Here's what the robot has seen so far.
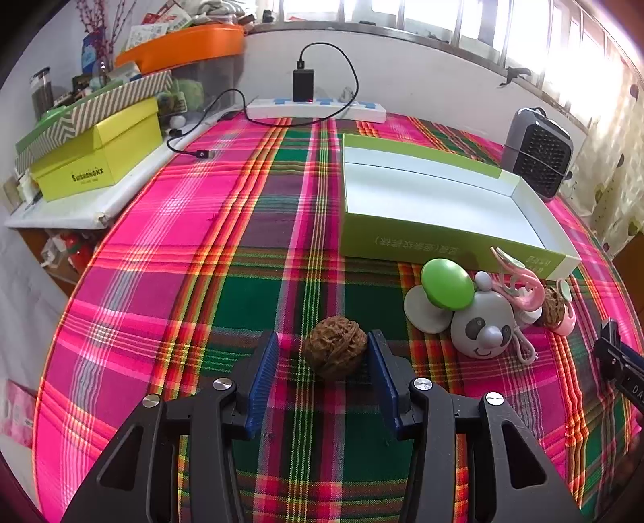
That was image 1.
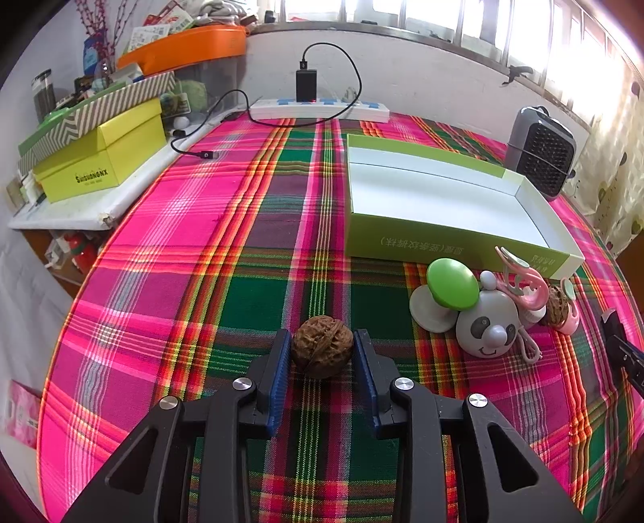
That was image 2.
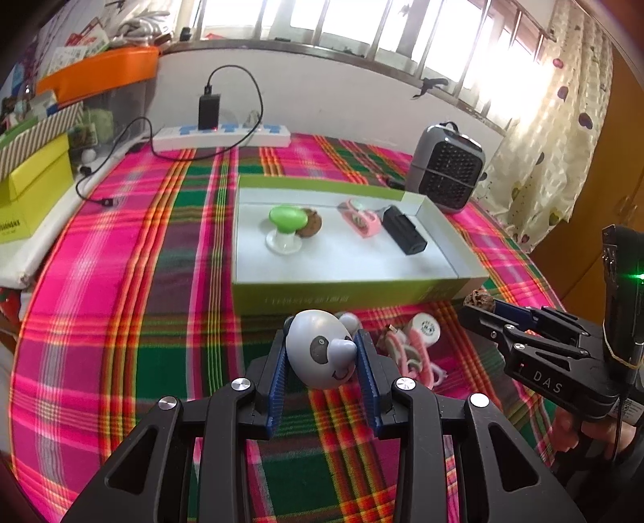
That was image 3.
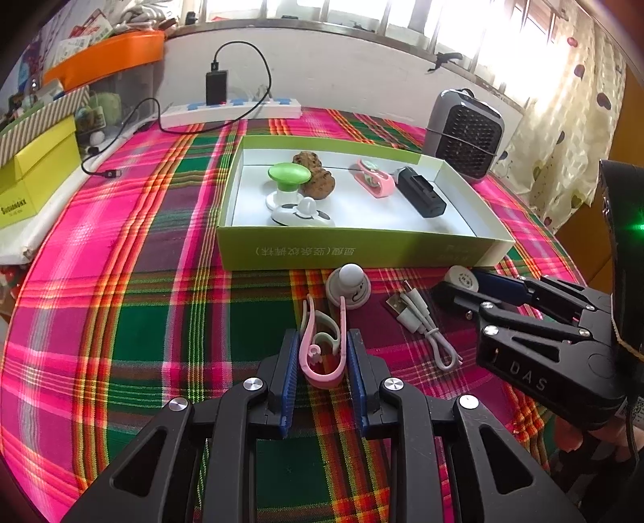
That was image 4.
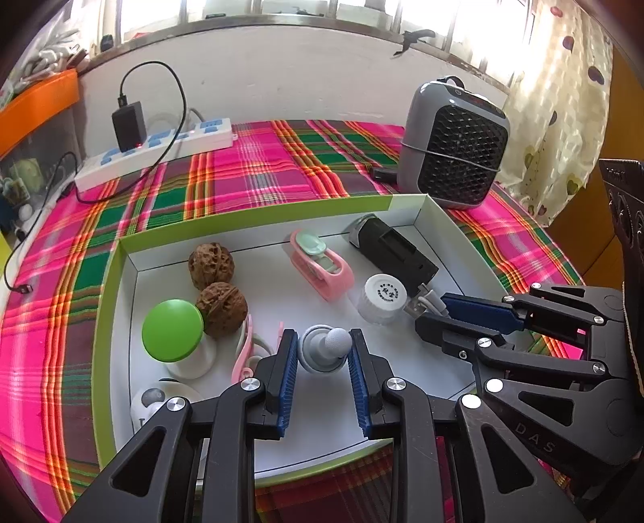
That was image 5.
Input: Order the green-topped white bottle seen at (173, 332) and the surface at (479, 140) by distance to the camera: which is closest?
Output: the green-topped white bottle seen at (173, 332)
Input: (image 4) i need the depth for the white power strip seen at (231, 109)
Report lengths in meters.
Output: approx. 0.329 metres
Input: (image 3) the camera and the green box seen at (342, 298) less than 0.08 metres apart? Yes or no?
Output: no
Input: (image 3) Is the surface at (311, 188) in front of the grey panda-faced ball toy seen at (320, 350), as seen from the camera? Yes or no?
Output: no
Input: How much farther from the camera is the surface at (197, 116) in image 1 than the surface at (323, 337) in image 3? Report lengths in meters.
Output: 0.277 metres
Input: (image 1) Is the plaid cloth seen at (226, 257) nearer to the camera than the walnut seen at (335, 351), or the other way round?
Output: the walnut
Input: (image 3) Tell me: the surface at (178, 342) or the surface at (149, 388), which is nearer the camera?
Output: the surface at (149, 388)
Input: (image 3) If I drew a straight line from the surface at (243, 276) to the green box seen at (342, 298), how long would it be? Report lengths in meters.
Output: approx. 0.079 metres
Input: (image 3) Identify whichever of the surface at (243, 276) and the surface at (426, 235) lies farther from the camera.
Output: the surface at (426, 235)
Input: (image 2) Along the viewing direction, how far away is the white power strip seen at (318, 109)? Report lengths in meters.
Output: approx. 0.366 metres
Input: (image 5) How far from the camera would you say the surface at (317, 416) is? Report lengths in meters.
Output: approx. 0.110 metres
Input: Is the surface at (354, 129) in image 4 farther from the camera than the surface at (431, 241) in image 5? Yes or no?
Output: yes
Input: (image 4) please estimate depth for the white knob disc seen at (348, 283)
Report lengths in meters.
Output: approx. 0.123 metres
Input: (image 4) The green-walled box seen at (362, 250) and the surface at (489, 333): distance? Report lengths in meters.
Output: approx. 0.088 metres
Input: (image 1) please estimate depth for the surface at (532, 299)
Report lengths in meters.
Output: approx. 0.113 metres
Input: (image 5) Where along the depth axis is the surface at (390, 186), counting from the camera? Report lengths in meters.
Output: approx. 0.258 metres
